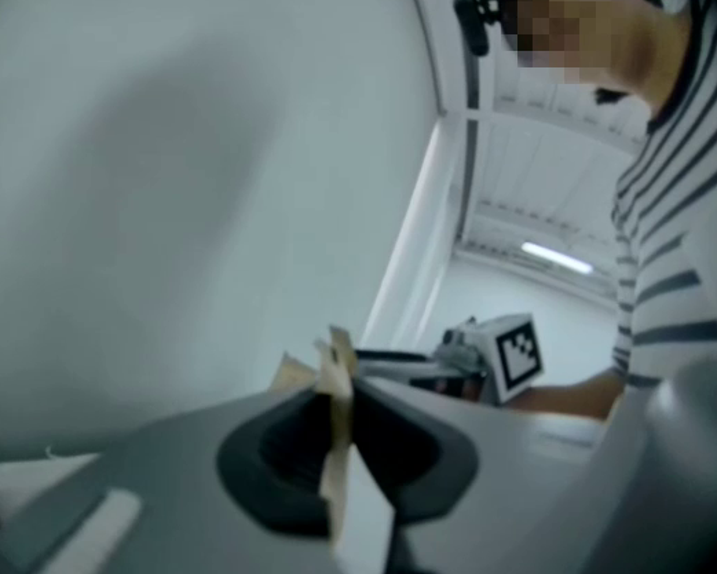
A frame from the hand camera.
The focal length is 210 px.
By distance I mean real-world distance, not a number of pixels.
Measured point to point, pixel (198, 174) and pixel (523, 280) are 468 centimeters apart.
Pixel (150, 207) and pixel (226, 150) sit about 14 centimeters from each other.
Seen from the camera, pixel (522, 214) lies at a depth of 237 centimeters.
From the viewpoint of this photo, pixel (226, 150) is 24 centimeters away.
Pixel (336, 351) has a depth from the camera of 10 centimeters.
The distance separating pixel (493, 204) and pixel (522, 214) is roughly 42 centimeters.
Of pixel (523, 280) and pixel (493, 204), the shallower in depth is pixel (493, 204).
